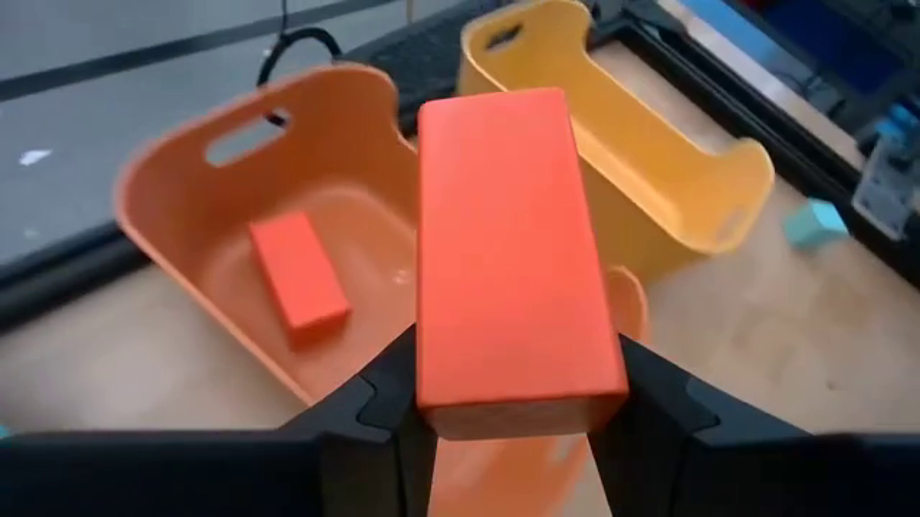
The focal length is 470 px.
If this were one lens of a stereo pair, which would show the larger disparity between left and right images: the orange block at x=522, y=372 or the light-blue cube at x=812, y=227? the orange block
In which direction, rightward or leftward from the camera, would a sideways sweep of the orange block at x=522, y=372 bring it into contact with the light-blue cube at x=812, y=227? rightward
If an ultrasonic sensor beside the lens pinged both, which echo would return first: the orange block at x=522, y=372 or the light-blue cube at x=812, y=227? the orange block
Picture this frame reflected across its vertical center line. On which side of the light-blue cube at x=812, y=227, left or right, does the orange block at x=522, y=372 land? right
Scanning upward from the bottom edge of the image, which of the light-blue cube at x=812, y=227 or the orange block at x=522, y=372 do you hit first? the orange block
